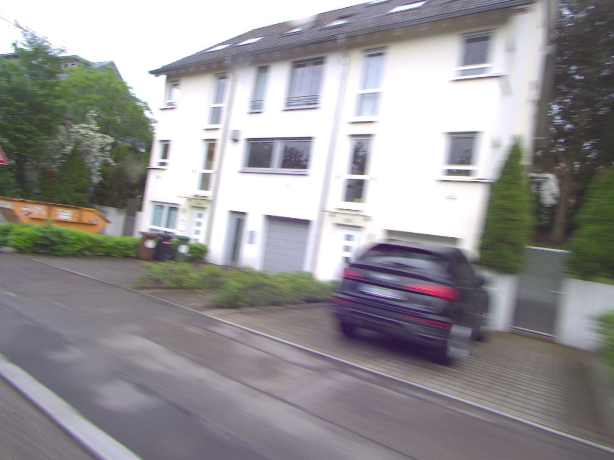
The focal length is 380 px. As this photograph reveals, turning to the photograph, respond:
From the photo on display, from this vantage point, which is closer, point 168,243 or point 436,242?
point 436,242

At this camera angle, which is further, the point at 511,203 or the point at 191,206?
the point at 191,206

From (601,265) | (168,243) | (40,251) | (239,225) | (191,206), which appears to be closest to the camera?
(601,265)

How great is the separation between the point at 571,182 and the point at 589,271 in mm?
19641

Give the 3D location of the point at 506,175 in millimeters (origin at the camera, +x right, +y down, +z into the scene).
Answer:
(5109, -1349, 9581)

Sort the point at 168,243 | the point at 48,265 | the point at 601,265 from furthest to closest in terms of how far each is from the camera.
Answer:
1. the point at 168,243
2. the point at 48,265
3. the point at 601,265

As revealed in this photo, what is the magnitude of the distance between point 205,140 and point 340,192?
7293 millimetres

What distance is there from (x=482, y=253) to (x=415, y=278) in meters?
5.66

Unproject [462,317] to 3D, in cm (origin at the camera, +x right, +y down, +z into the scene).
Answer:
(213, 115, 510)

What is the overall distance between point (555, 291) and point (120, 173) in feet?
64.0

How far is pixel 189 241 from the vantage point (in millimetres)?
14102

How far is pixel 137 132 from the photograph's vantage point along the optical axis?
27.4 metres

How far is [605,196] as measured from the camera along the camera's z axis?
862 centimetres

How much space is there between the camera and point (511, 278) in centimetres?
933

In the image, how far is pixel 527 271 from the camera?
915 cm

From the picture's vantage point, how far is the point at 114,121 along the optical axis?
84.4 feet

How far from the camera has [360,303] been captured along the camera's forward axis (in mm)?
5254

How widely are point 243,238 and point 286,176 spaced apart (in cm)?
291

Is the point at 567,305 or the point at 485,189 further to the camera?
the point at 485,189

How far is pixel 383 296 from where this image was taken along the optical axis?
4925 millimetres

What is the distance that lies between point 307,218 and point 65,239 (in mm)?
7234

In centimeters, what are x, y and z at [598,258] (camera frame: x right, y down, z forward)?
(649, 62, 823)

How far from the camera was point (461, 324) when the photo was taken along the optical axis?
5046 millimetres
